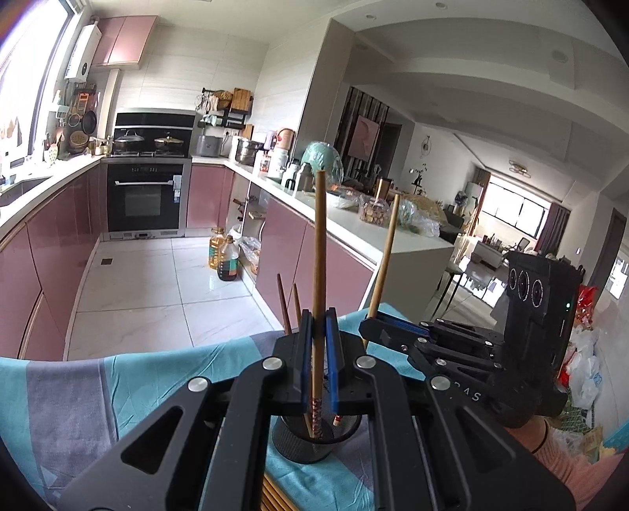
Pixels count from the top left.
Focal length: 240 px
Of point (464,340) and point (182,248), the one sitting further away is point (182,248).
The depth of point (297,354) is 8.7 cm.
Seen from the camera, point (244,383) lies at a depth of 6.9 cm.
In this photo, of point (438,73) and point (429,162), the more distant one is point (429,162).
